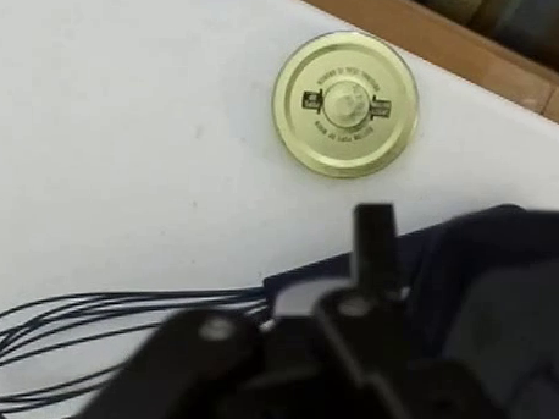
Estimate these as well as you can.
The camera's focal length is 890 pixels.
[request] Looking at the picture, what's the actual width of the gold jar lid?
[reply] Around 6.5 centimeters, I'd say.
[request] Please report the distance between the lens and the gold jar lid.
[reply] 41.0 centimeters from the camera.
